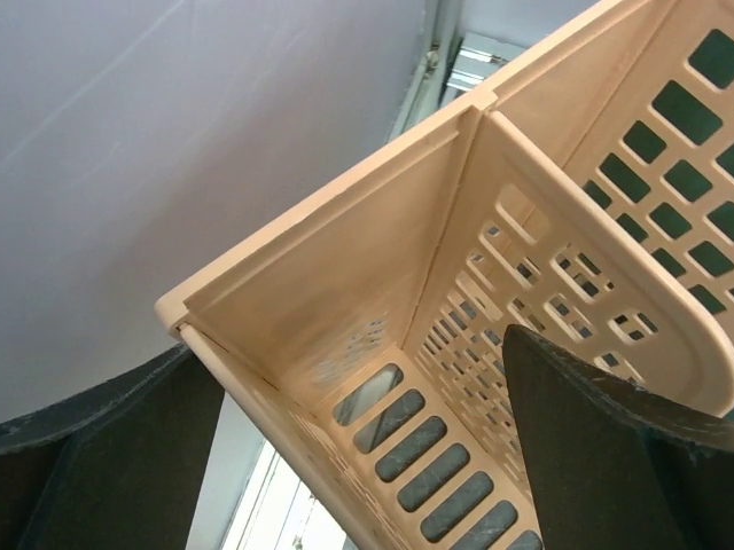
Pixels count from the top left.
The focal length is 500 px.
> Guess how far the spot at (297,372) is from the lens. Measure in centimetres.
Maybe 22.6 cm.
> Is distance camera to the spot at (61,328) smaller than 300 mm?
Yes
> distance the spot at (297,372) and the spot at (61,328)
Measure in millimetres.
117 mm
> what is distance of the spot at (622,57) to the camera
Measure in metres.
The spot at (622,57) sits about 0.153 m away.
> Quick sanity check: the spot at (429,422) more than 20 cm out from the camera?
Yes
